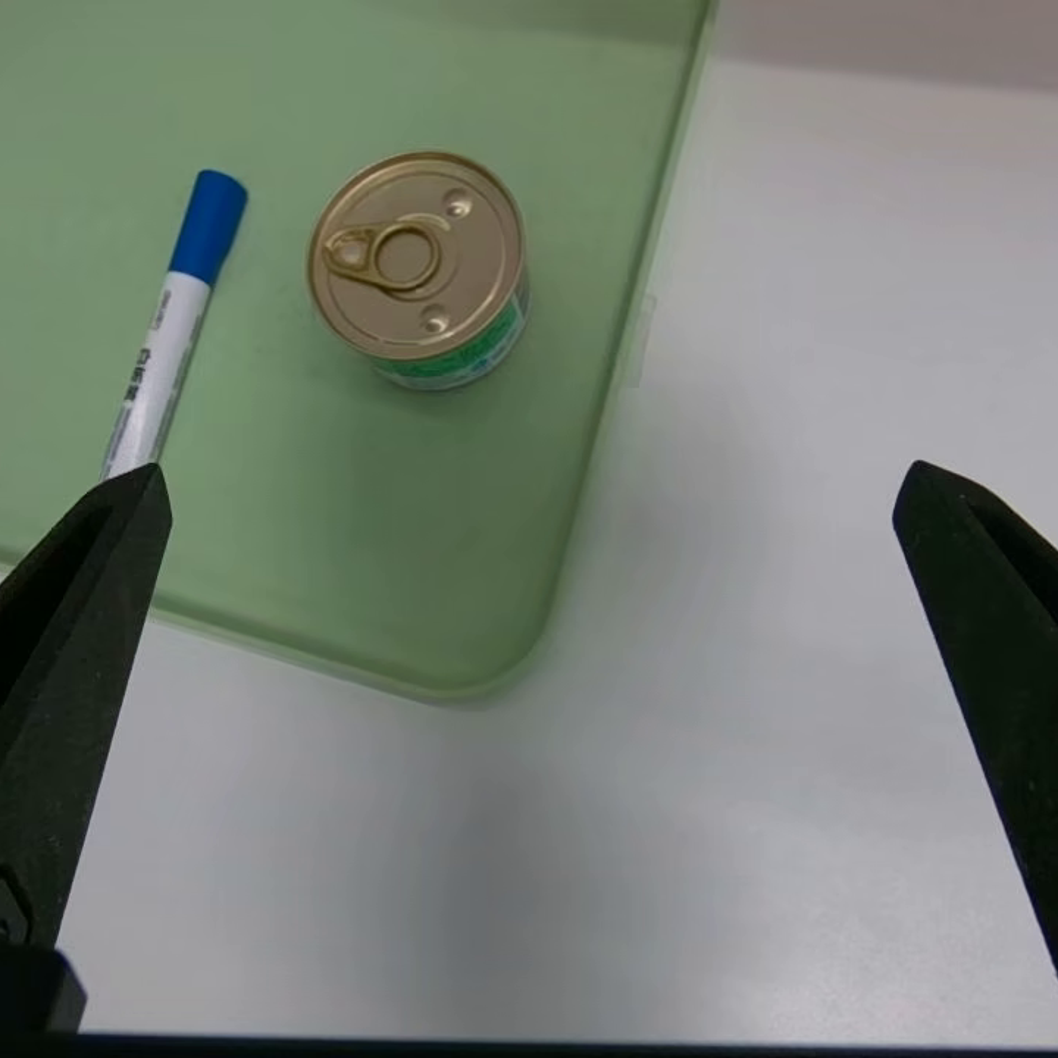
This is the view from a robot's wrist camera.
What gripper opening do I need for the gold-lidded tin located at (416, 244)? roughly 70 mm
